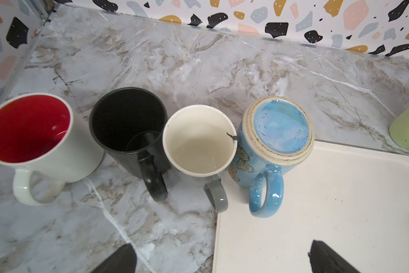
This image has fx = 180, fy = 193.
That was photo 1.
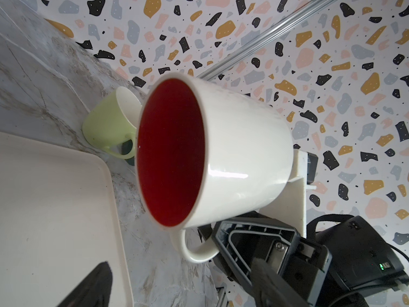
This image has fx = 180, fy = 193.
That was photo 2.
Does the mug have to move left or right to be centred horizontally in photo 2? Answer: right
